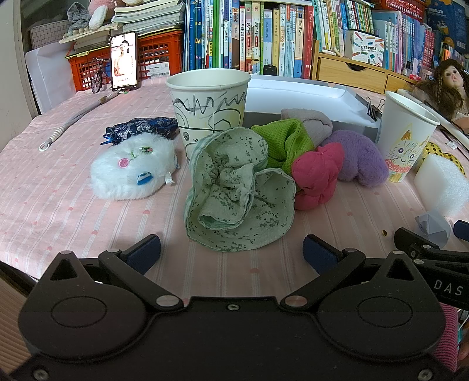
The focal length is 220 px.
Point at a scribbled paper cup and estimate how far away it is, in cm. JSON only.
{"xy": [208, 108], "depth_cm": 16.0}
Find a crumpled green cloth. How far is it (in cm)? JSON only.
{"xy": [239, 192], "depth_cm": 13.0}
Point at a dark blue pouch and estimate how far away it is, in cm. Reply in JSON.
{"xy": [142, 129], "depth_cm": 19.6}
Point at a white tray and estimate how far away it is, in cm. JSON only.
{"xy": [308, 94], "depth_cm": 40.5}
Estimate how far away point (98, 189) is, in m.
0.154
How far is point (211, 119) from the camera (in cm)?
16.7
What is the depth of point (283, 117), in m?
0.212
